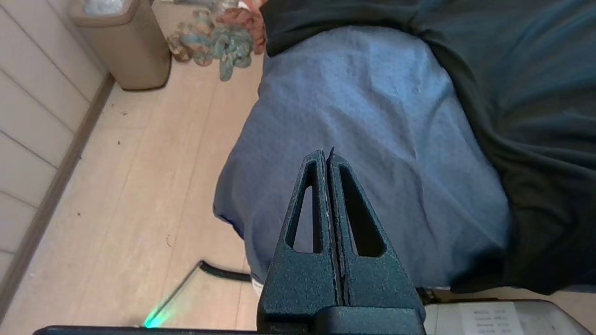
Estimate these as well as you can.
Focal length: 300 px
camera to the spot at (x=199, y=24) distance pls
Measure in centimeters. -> 111.7 cm.
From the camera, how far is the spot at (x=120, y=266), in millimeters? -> 799 mm.
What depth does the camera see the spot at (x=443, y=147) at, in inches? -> 12.0 in.
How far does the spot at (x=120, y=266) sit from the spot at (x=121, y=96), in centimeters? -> 59.4 cm.
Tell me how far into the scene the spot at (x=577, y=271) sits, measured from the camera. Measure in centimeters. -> 30.5 cm.
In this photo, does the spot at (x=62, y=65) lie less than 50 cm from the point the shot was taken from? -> No.
